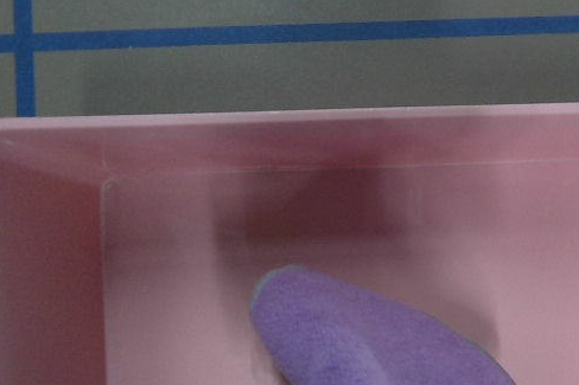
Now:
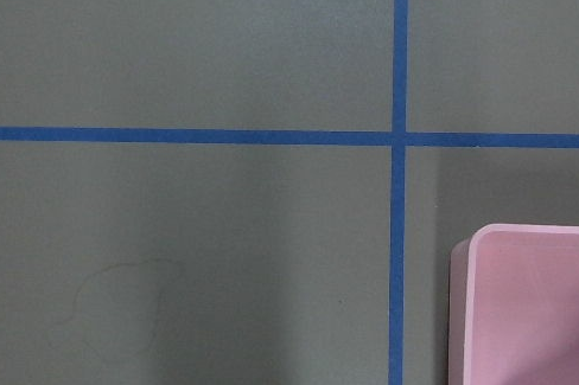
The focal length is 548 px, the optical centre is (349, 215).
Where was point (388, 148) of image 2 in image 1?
[10, 56]
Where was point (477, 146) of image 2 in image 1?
[129, 47]
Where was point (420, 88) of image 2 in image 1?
out of view
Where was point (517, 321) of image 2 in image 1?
[191, 270]
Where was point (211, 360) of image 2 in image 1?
out of view
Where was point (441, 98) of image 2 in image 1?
out of view
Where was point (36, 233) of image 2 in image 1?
out of view
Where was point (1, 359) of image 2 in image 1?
out of view
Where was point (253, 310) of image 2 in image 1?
out of view
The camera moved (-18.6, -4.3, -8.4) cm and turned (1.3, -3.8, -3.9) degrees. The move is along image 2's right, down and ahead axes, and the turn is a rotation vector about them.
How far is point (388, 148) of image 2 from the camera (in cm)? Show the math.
Match in image 1: (10, 56)
Lens distortion: small
With the camera's turn undone = (10, 56) rotated by (-1.3, 3.8, 3.9) degrees = (71, 54)
Disparity in x = 71 - 388 = -317 px
Pixels from centre = 71 - 349 = -278 px
Depth = (focal length * move right - pixels from centre * move ahead) / disparity = (548 * (-18.6) - (-278) * (-8.4)) / (-317) = (-10192.8 - 2335.2) / (-317) = -12528 / (-317) = 39.5 cm
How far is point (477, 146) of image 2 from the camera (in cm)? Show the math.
Match in image 1: (129, 47)
Lens distortion: small
With the camera's turn undone = (129, 47) rotated by (-1.3, 3.8, 3.9) degrees = (183, 51)
Disparity in x = 183 - 477 = -294 px
Pixels from centre = 183 - 349 = -166 px
Depth = (focal length * move right - pixels from centre * move ahead) / disparity = (548 * (-18.6) - (-166) * (-8.4)) / (-294) = (-10192.8 - 1394.4) / (-294) = -11587.2 / (-294) = 39.4 cm
